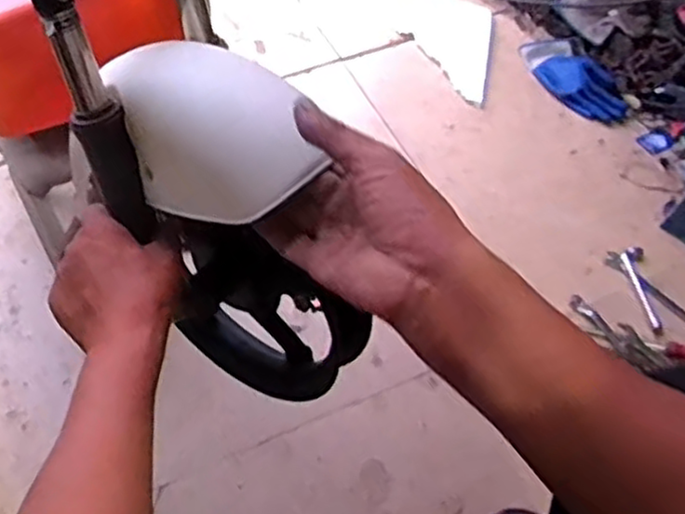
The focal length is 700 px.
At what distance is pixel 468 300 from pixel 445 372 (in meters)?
0.046

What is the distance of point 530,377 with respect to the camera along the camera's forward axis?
378 mm

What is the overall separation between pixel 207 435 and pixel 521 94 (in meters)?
0.844

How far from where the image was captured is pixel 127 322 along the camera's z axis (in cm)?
46.6

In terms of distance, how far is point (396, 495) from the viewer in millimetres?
928

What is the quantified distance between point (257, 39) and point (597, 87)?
0.628 metres

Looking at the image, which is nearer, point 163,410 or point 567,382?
point 567,382

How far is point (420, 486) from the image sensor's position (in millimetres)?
933

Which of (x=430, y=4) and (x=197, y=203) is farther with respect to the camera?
(x=430, y=4)

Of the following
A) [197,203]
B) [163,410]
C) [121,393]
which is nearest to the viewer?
[121,393]

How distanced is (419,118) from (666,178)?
0.422 metres

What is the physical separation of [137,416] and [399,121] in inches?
35.83

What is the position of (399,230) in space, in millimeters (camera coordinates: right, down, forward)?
(29, -16, 394)

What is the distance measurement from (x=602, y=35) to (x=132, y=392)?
1.241m

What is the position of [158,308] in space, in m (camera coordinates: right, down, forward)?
(-0.131, 0.036, 0.482)

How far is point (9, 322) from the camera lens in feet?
3.124

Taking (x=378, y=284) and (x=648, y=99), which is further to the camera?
(x=648, y=99)

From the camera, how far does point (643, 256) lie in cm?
117.8

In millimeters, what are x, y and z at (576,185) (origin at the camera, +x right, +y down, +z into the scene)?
(374, -121, 1212)

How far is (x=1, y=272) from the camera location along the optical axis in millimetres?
996

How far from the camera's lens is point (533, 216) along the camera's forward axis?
115.8cm

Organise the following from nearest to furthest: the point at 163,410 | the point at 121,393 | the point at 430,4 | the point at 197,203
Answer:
the point at 121,393, the point at 197,203, the point at 163,410, the point at 430,4

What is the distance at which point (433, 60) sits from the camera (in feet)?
4.364
